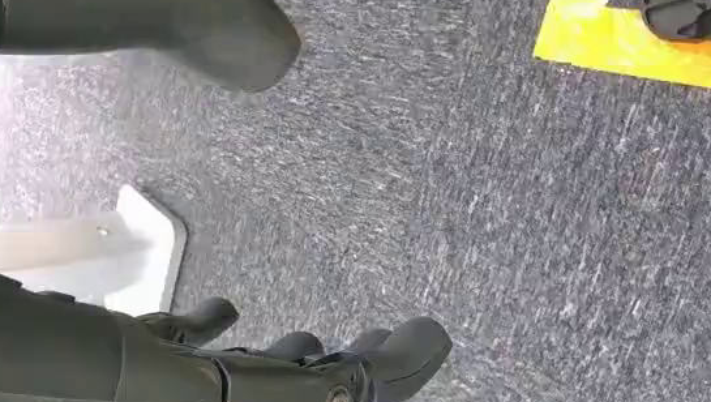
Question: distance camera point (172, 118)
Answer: 110.0cm.

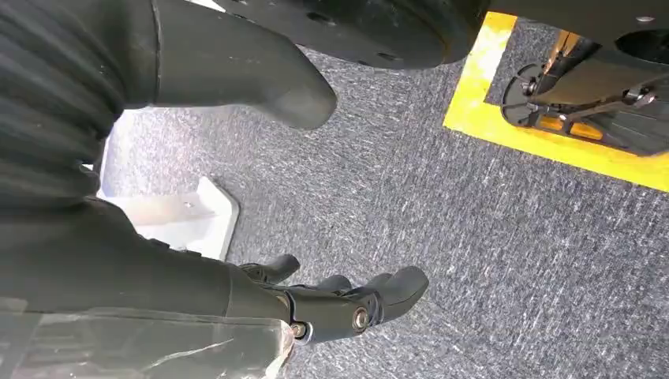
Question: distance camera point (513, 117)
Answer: 53.7cm.

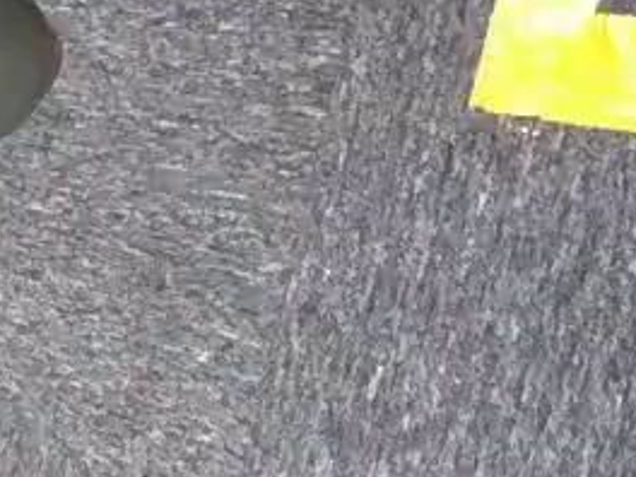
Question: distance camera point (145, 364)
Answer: 77.1cm.

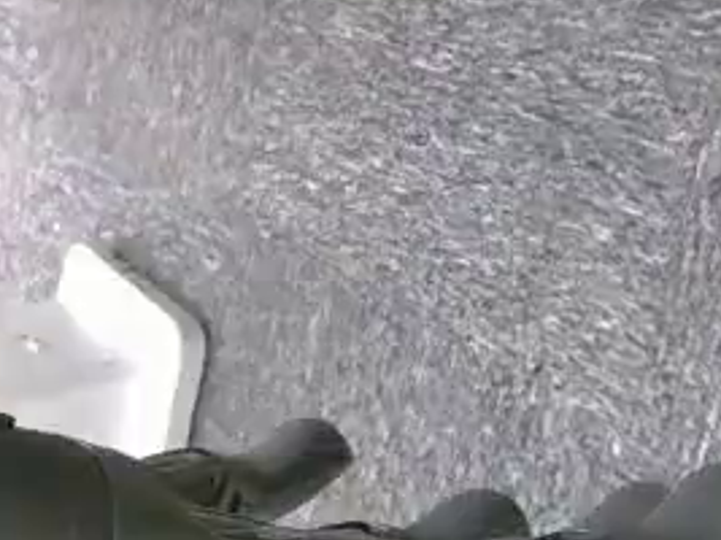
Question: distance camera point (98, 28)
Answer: 127.1cm.

